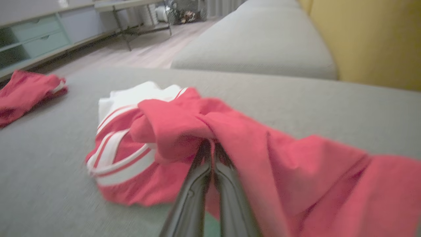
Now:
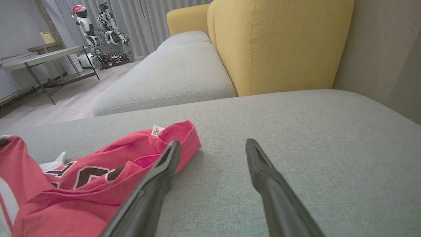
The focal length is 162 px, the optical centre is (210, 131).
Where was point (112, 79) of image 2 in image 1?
[183, 36]
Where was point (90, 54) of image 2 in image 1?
[167, 7]
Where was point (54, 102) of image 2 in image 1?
[130, 49]
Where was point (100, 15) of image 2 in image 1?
out of view
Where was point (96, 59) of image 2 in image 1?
[172, 13]
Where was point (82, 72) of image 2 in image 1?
[157, 24]
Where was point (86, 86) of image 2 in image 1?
[159, 39]
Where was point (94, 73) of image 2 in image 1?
[168, 27]
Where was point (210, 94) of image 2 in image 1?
[306, 71]
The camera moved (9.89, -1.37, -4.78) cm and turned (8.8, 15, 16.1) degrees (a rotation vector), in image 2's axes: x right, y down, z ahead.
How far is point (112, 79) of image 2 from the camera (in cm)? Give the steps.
Match in image 1: (183, 36)
Lens distortion: small
Corrected for the turn = (183, 36) rotated by (-8.8, -15, -16.1) degrees = (117, 76)
Disparity in x = 117 - 112 = 5 px, too small to triangulate
Depth by eye ≈ 217.7 cm
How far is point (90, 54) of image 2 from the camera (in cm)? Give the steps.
Match in image 1: (167, 7)
Lens distortion: small
Corrected for the turn = (167, 7) rotated by (-8.8, -15, -16.1) degrees = (92, 52)
Disparity in x = 92 - 90 = 2 px, too small to triangulate
Depth by eye ≈ 280.5 cm
